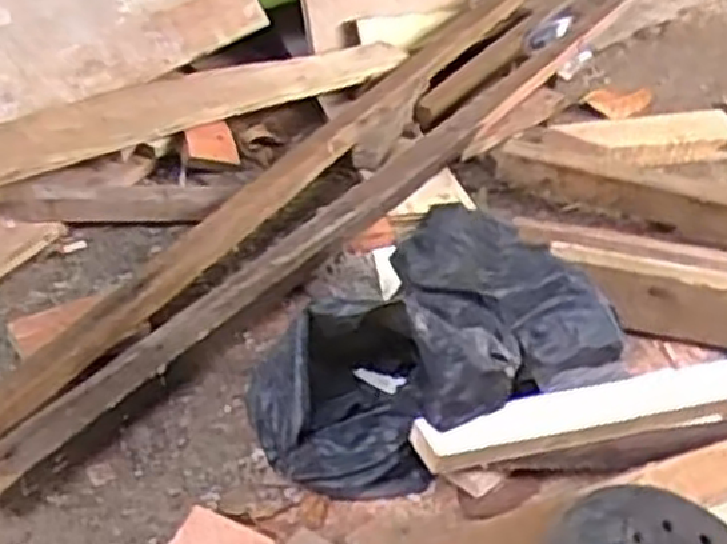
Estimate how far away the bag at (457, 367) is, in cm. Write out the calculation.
Edge pixels: (262, 450), (581, 272)
True size ≈ 26.8 cm
Size in pixels = sqrt((581 - 262)^2 + (450 - 272)^2) = 365 px
Focal length ≈ 990 px
Depth = focal length * true size / size in pixels = 990 * 26.8 / 365 = 72.7 cm
